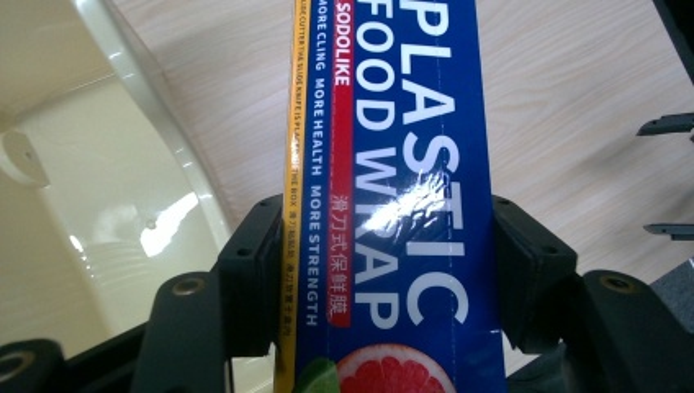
Going by depth from the camera, is pixel [495, 115] the nearer one relative to pixel [603, 282]?
(A) Yes (B) No
B
Which is farther away in this picture, pixel [534, 128] or the plastic wrap box seen at [393, 164]?
(A) pixel [534, 128] (B) the plastic wrap box seen at [393, 164]
A
Who's closer to the camera, pixel [576, 213] or pixel [442, 210]?
(A) pixel [442, 210] (B) pixel [576, 213]
A
Estimate the real-world distance between pixel [442, 210] and pixel [365, 74].
(A) 1.7 inches (B) 0.5 inches (C) 0.9 inches
A
Work out how far pixel [365, 74] is from the camera's viewpoint.
(A) 3.8 inches (B) 5.6 inches
A
please estimate depth for pixel [472, 210]
(A) 1.3 inches (B) 2.1 inches (C) 3.5 inches (D) 5.9 inches
C
